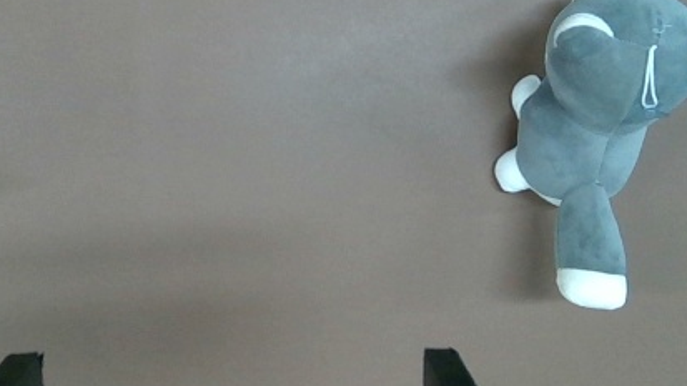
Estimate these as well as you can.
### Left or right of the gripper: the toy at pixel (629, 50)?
right

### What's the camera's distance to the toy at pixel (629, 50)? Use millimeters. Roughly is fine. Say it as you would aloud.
four hundred seventy-one millimetres

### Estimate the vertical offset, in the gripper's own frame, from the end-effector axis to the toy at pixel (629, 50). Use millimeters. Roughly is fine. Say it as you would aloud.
eighty millimetres up

